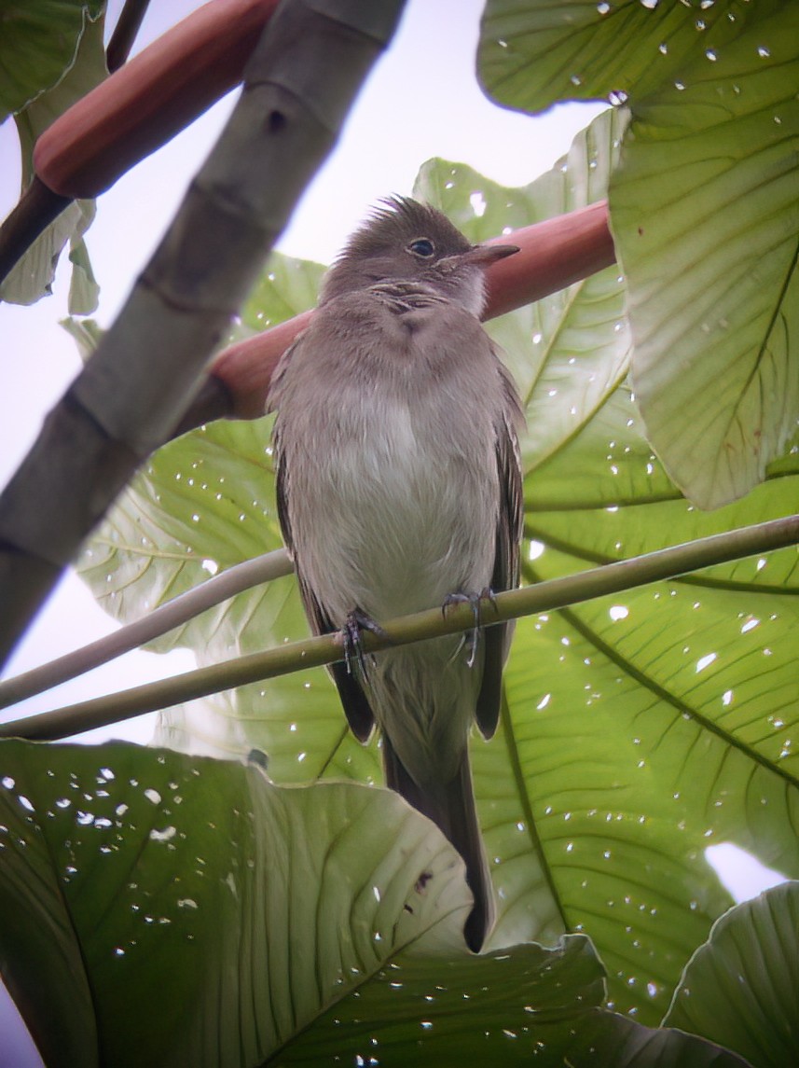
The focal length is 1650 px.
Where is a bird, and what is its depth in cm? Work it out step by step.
Pixel: (406, 500)
Edge pixels: (385, 201), (470, 949)
Size in pixels = sqrt((470 - 385)^2 + (949 - 201)^2) = 753 px
Physical size: about 15.5 cm
Depth = focal length * physical size / size in pixels = 1650 * 15.5 / 753 = 34.0 cm
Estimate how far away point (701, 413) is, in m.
0.246
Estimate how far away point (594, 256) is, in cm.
25.4
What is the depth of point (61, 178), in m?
0.221
